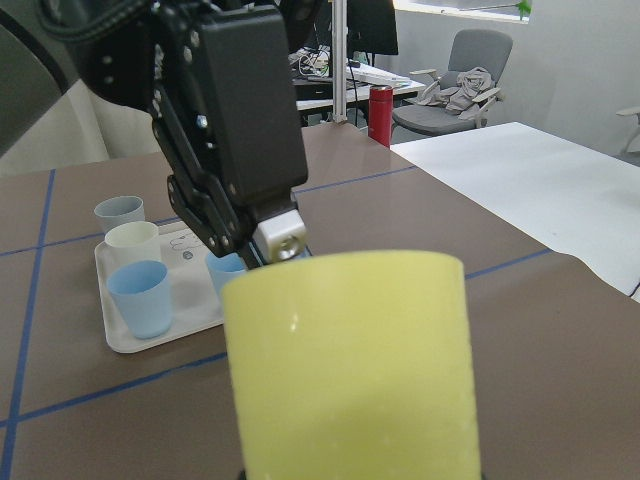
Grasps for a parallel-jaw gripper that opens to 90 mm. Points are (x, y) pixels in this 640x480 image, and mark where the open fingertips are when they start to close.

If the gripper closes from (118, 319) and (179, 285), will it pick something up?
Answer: Yes

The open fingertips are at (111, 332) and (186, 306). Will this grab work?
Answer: No

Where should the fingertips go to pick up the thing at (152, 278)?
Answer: [[106, 305], [177, 285]]

